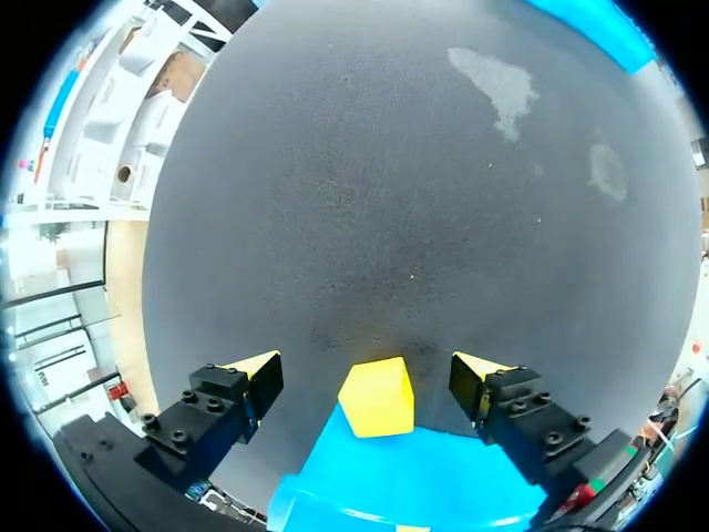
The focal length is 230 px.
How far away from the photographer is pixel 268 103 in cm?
11.4

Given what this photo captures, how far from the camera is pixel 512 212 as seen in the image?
9.9 cm

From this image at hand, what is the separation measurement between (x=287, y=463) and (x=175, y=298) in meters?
0.172

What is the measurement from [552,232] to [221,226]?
0.196 metres

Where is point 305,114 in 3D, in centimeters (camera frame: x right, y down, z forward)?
(-3.5, -9.1, 11.1)

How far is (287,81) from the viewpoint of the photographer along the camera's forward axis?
110 millimetres

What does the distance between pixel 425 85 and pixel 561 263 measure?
124 mm

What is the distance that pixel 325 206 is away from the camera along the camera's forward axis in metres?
0.115

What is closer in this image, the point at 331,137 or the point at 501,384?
the point at 501,384

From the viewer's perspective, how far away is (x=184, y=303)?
0.141 meters

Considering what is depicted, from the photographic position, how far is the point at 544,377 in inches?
4.02

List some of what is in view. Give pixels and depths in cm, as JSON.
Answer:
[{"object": "loose yellow cube", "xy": [377, 398], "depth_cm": 9.0}]

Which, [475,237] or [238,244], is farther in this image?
[238,244]

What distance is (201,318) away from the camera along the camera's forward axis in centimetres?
13.9

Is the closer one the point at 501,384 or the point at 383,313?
the point at 501,384

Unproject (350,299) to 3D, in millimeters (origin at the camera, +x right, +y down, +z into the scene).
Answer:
(-7, 15, 117)

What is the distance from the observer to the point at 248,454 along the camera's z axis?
154 mm
